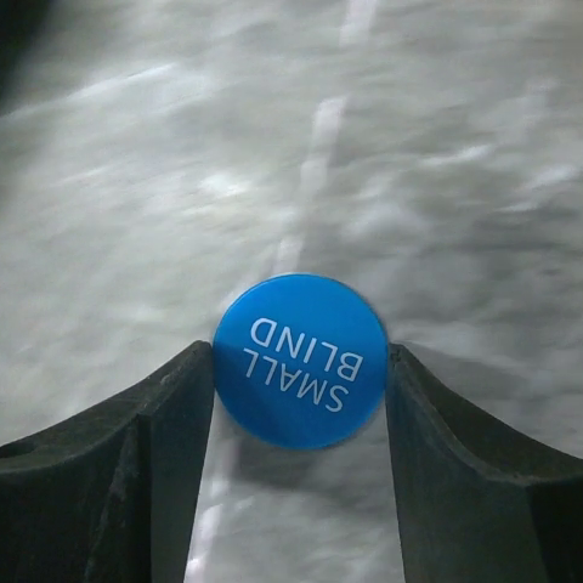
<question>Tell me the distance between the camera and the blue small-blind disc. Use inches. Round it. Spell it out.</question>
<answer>six inches</answer>
